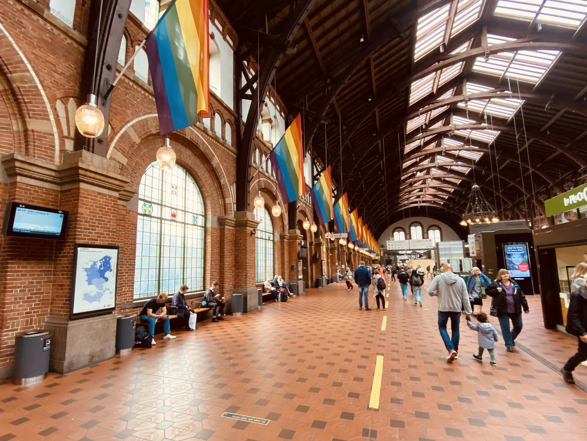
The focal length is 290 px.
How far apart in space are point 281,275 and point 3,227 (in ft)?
41.2

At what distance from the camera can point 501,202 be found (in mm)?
38651

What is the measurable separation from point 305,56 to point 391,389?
13866 millimetres

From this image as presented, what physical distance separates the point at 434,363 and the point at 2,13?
9127 millimetres

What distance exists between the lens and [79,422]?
3089 mm

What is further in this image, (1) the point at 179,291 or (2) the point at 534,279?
(2) the point at 534,279

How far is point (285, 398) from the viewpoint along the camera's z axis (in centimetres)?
362

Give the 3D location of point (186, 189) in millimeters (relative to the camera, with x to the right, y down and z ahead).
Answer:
(-3448, -985, 9352)

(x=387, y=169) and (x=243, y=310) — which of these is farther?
(x=387, y=169)

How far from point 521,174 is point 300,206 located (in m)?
20.2

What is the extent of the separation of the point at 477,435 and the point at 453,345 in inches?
99.1

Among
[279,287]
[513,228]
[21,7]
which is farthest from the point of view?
[513,228]

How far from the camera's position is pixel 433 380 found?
4.18m

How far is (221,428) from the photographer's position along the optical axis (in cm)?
293

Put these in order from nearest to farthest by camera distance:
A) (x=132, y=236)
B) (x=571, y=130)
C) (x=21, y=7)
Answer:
(x=21, y=7) < (x=132, y=236) < (x=571, y=130)

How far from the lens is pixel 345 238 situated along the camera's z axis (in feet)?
74.2

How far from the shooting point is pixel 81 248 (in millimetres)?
5017

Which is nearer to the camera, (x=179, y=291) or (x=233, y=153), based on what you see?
(x=179, y=291)

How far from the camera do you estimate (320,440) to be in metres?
2.72

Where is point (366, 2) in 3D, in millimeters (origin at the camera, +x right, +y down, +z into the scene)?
(2859, -8531, 11722)

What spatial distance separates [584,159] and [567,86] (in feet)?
25.0

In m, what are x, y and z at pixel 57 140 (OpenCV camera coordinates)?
(-4.25, -1.42, 5.24)

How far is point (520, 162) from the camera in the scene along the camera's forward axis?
21584mm
